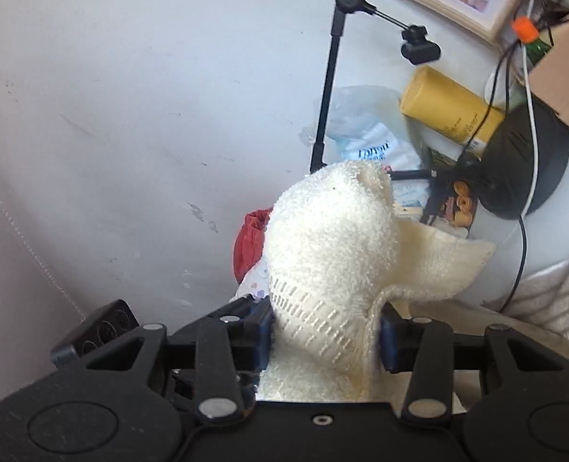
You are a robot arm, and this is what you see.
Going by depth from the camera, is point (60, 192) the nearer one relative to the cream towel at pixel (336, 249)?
no
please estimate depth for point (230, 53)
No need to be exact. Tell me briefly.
About 57 centimetres from the camera.
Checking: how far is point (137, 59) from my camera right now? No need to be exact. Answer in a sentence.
I'd say 63 centimetres.
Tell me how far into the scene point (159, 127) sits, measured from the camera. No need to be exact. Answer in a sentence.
The depth is 77 centimetres.
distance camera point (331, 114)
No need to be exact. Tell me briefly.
Roughly 45 centimetres.
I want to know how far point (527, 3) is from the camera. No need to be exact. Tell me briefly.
Estimated at 29 centimetres.
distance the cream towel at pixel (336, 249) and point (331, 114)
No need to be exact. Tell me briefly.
Around 37 centimetres.
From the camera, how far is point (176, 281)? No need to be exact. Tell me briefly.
Roughly 149 centimetres.
